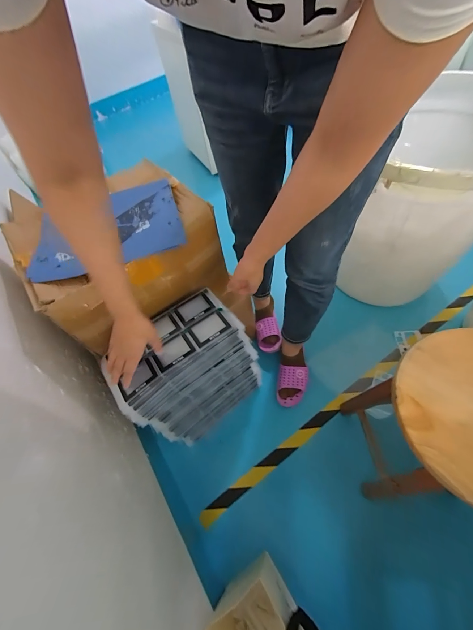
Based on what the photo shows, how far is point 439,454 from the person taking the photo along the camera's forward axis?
0.39 metres

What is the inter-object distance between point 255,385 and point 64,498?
57.7 cm

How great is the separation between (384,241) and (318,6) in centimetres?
70.3

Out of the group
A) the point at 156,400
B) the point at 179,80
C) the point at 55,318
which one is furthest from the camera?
the point at 179,80

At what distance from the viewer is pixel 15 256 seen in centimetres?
58.0

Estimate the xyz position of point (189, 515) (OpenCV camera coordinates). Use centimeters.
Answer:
(-13.3, 56.7, 75.9)

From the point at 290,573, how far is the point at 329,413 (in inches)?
16.35

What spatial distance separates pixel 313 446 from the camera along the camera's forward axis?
0.87m

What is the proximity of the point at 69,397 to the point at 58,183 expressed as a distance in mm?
435

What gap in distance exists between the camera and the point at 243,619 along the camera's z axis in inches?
22.90

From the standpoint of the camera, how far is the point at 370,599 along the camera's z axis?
62.9 cm

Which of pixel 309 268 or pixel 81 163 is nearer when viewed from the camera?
pixel 81 163

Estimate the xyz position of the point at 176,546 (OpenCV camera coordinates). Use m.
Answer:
(-0.130, 0.499, 0.577)

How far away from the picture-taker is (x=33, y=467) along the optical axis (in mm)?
422

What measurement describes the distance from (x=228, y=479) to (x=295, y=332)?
0.48 metres

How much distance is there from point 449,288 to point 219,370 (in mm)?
976

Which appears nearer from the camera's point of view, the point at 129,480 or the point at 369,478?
the point at 129,480

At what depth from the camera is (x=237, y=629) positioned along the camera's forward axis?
1.869 ft

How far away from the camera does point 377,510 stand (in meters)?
0.73

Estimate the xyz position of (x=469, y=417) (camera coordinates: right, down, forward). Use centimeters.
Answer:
(35.1, 15.4, 40.3)

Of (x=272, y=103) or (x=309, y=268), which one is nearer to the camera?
(x=272, y=103)

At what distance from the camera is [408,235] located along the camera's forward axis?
2.392 ft

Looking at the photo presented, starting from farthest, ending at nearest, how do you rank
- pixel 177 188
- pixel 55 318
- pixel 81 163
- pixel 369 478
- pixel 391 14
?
pixel 369 478 → pixel 177 188 → pixel 55 318 → pixel 81 163 → pixel 391 14
